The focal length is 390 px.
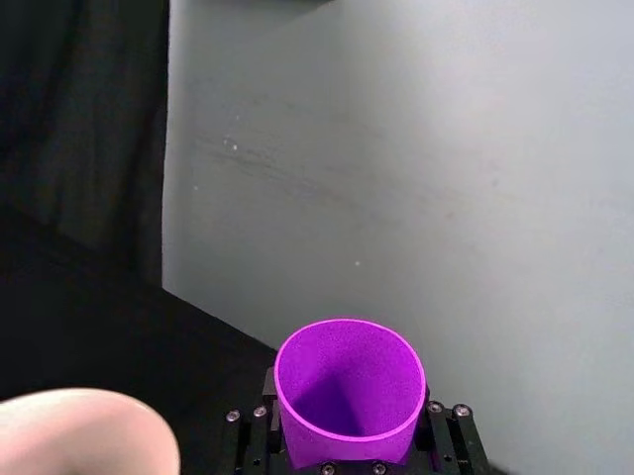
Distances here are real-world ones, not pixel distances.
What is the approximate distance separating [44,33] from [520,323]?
96.4 centimetres

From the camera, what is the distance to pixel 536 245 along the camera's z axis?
1.986 ft

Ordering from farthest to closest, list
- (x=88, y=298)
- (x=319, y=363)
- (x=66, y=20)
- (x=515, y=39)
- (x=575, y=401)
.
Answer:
(x=66, y=20)
(x=575, y=401)
(x=515, y=39)
(x=88, y=298)
(x=319, y=363)

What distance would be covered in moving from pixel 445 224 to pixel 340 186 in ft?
0.659

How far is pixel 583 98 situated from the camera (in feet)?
1.795

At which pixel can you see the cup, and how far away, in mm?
(349, 391), 162 mm

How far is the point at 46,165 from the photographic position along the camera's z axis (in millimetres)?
778

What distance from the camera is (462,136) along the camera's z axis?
0.624 m

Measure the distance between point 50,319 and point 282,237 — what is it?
0.441 m

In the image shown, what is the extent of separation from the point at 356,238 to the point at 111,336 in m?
0.439

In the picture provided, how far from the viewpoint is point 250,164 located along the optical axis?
80.8 centimetres

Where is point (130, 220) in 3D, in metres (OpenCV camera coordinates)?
(-0.398, -0.038, 0.832)

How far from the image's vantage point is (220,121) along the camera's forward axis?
823mm

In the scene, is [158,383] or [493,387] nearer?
[158,383]

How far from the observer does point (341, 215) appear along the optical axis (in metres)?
0.739

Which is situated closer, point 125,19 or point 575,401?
point 575,401

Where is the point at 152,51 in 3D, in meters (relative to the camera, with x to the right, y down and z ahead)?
(-0.325, -0.369, 0.766)

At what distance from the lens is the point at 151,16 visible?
751 mm
